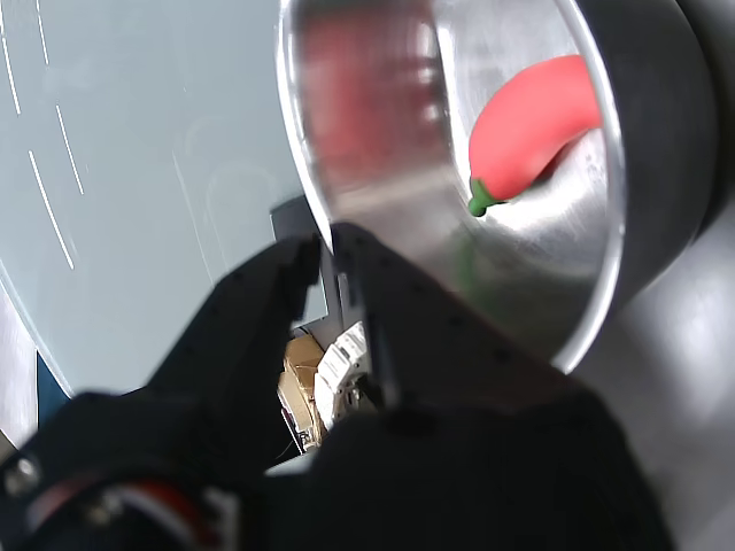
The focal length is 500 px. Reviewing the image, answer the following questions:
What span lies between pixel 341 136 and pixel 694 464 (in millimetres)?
271

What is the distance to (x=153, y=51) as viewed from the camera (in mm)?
384

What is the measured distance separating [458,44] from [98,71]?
1.070 ft

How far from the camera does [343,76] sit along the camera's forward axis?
254 mm

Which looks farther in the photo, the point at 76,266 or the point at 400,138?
the point at 76,266

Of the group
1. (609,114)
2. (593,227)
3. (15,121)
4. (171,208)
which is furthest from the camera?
(171,208)

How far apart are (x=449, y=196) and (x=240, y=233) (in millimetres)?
305

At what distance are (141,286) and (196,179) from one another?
13.4 cm

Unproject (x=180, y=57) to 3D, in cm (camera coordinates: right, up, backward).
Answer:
(-16.2, 20.6, -39.9)

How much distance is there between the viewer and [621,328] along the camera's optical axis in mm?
227

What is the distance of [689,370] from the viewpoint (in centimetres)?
18.9

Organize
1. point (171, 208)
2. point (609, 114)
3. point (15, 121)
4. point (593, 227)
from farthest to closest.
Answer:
point (171, 208)
point (15, 121)
point (593, 227)
point (609, 114)

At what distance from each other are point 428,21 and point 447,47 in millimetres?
19

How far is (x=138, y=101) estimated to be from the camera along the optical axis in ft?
1.328

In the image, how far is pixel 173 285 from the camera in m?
0.522

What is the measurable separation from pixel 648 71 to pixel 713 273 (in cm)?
11.4

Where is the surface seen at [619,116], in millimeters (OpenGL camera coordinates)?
(57, 35, -90)

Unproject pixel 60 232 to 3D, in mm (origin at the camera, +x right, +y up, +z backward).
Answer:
(-301, 47, -428)

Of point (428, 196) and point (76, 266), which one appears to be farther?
point (76, 266)

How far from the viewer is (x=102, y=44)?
1.170ft

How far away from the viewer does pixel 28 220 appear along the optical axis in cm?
40.2

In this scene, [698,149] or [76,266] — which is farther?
[76,266]

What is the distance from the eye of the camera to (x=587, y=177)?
21.1cm
